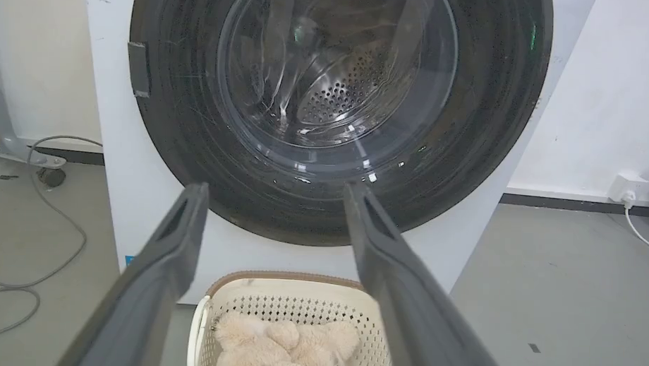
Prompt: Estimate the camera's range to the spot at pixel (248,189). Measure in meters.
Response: approximately 0.486 m

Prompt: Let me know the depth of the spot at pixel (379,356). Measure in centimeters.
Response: approximately 55.1 cm

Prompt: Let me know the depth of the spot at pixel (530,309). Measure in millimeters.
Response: approximately 864 mm

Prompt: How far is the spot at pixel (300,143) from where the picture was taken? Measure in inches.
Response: approximately 21.2 in

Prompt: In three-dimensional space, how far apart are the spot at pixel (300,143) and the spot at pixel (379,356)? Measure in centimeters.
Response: approximately 34.9 cm

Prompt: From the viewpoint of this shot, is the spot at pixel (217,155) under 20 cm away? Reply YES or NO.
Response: NO

